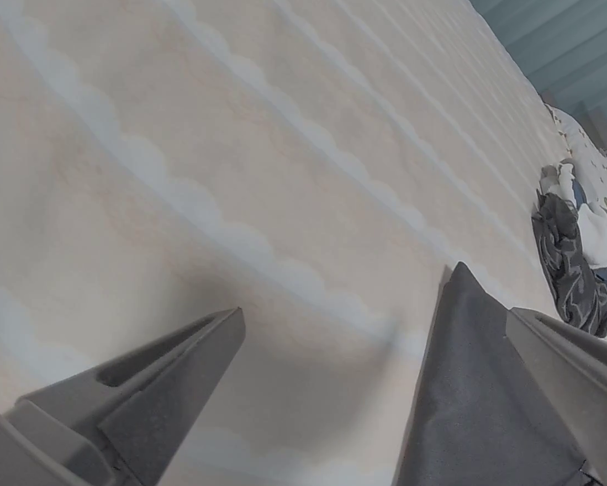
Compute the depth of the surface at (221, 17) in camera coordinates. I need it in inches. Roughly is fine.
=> 6 in
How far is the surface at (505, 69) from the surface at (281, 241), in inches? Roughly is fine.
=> 33 in
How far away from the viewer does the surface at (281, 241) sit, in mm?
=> 134 mm
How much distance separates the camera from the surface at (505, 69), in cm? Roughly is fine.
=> 56 cm
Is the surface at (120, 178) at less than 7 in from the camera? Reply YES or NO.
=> YES
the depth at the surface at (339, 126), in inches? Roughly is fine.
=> 7 in
